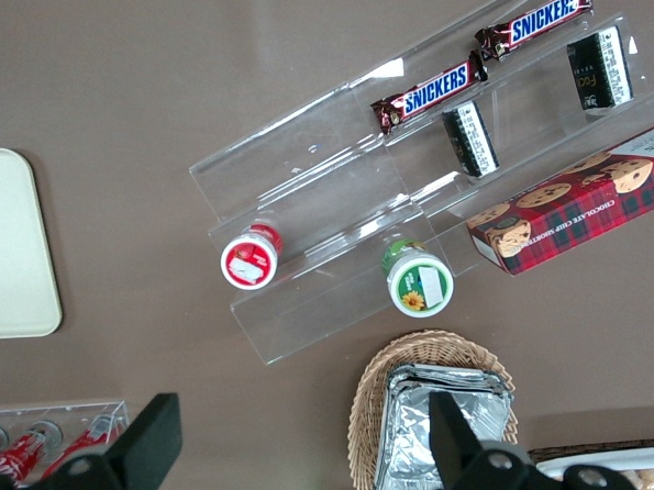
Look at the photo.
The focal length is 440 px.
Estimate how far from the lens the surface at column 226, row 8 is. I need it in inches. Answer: 20.9 inches
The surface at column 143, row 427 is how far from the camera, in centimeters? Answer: 11.8 centimeters
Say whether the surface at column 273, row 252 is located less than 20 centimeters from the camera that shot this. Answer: No
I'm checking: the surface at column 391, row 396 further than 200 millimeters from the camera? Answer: Yes
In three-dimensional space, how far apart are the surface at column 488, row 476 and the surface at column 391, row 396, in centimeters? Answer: 48.6 centimeters
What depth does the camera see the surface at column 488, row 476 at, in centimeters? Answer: 9.3 centimeters
